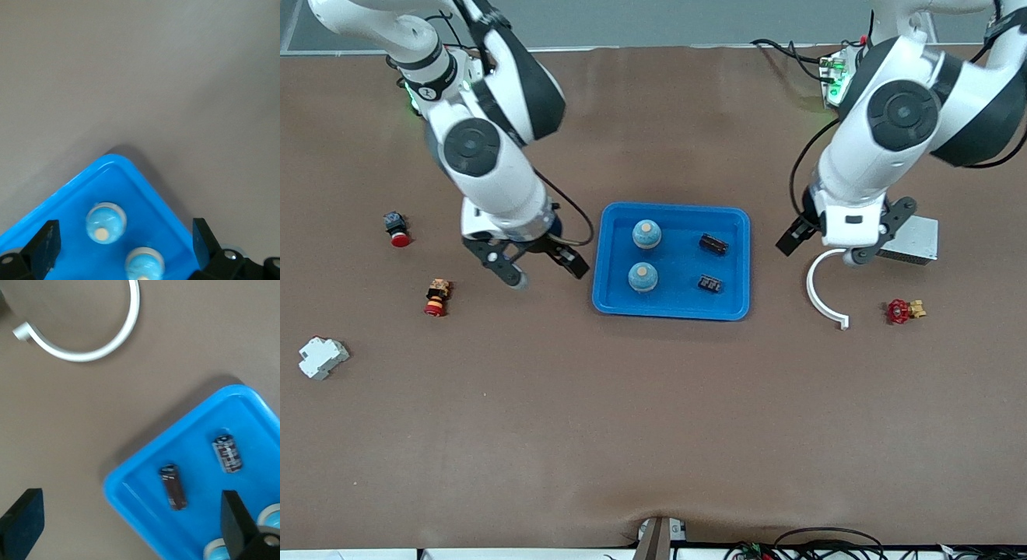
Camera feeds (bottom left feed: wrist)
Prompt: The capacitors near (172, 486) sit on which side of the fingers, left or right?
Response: right

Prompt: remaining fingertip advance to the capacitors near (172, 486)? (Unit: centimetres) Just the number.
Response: 25.7

